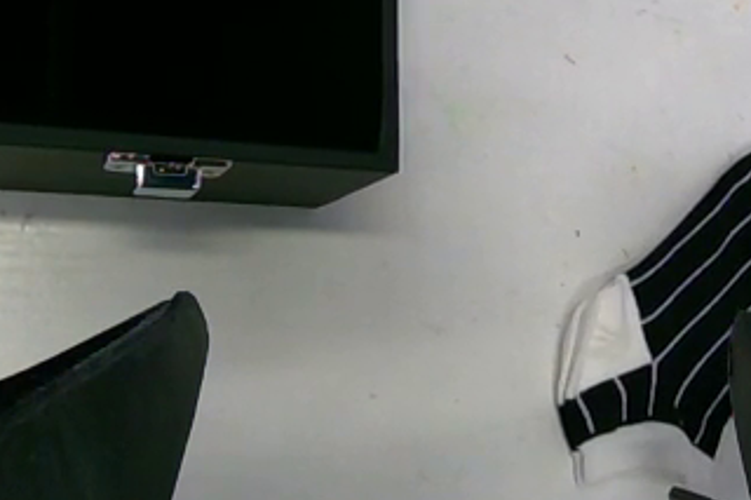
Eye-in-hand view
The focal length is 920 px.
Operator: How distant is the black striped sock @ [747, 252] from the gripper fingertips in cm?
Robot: 30 cm.
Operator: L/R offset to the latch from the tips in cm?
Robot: 9 cm to the left.
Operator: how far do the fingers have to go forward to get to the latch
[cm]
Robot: 9 cm.
